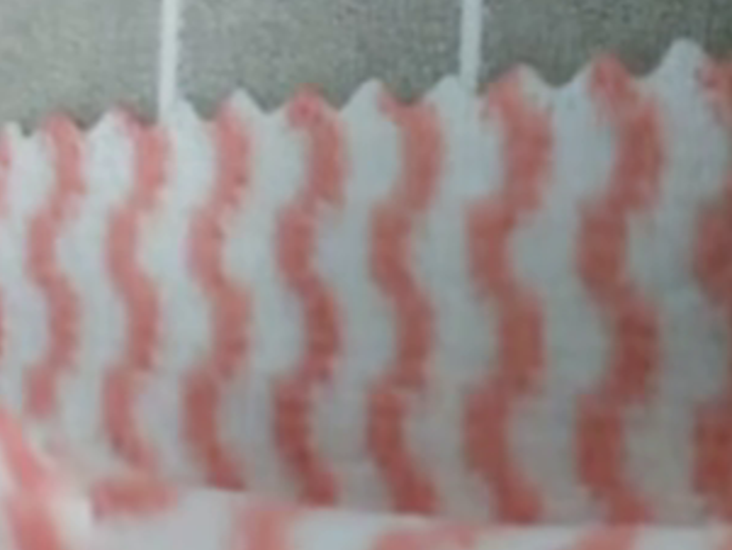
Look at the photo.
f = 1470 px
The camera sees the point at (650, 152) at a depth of 17.4 cm.
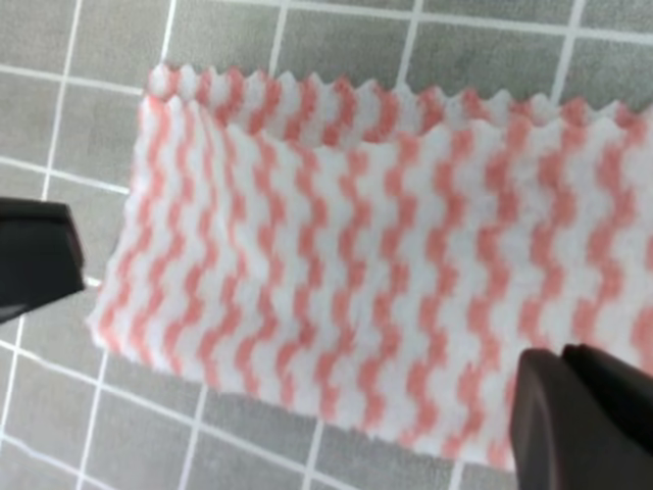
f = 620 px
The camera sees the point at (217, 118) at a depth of 23.1 cm.
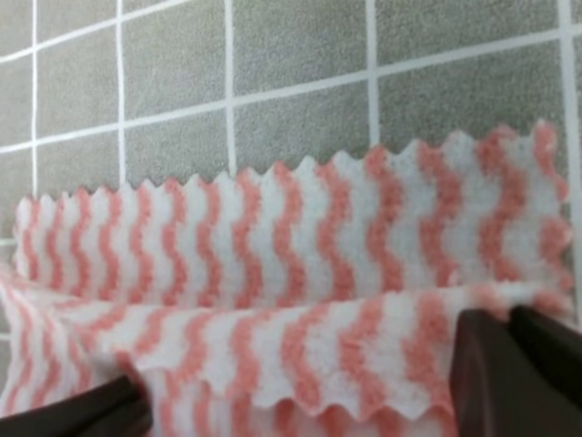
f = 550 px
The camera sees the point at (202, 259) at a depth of 18.1 cm.
